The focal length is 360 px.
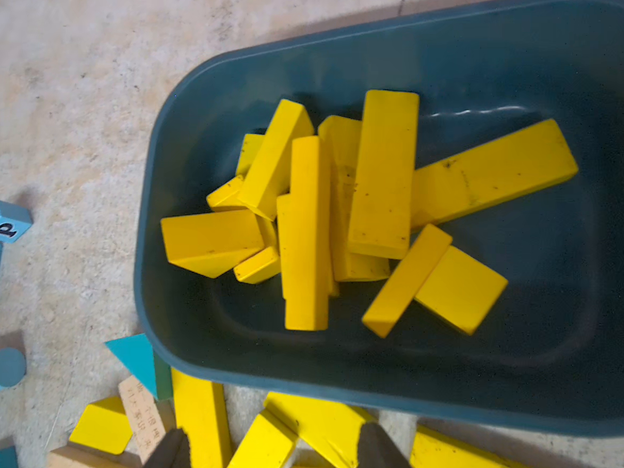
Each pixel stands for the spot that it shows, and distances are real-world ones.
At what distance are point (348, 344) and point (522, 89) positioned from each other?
160 millimetres

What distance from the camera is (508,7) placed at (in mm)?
170

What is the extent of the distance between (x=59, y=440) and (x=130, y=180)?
0.199 metres

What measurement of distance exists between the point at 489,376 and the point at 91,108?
356 millimetres

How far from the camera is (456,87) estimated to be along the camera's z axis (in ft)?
0.704

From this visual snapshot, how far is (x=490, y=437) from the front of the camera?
0.195 meters

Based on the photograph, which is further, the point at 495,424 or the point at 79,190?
the point at 79,190

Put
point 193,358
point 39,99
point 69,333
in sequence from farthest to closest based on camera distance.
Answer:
point 39,99 → point 69,333 → point 193,358

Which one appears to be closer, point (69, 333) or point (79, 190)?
point (69, 333)

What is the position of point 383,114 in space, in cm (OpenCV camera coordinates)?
(3.8, -6.2, 21.1)

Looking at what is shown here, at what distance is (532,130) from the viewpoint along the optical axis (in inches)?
8.08

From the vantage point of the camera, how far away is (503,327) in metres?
0.201

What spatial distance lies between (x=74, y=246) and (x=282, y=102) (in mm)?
213

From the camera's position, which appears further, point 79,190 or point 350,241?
point 79,190

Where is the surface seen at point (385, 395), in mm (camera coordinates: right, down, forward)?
(29, 61, 147)

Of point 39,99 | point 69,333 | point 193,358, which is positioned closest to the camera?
point 193,358

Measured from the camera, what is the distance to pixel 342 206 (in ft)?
0.669

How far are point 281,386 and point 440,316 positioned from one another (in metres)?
0.085

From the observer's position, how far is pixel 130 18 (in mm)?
318

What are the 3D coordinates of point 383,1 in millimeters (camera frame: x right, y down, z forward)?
(47, -148, 262)

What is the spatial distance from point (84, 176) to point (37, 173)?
0.195 feet

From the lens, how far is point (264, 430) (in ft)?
0.637

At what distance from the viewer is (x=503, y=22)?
17.6 centimetres
